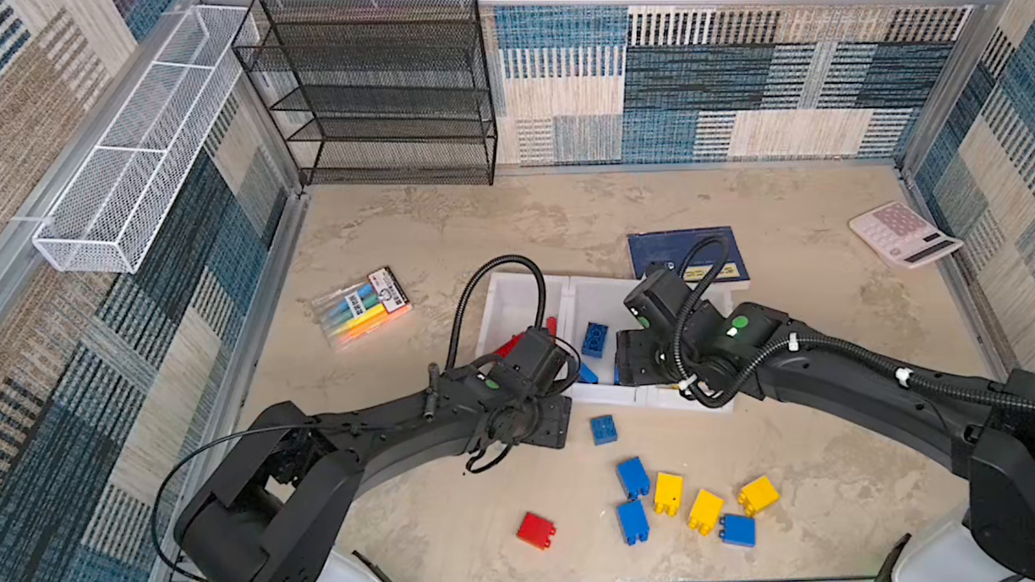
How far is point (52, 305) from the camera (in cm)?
69.5
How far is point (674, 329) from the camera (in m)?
0.66
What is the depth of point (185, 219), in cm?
92.8
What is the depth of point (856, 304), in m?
1.03
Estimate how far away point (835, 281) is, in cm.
106.3
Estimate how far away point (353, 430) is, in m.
0.50
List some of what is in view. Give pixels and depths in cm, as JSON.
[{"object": "blue small lego brick", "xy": [604, 428], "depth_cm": 89.3}, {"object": "yellow lego brick", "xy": [706, 510], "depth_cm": 81.5}, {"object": "pink calculator", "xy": [911, 240], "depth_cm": 108.8}, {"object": "yellow lego brick", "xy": [759, 496], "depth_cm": 82.3}, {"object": "red lego brick", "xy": [532, 527], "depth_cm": 81.9}, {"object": "white wire mesh basket", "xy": [104, 213], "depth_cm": 71.8}]
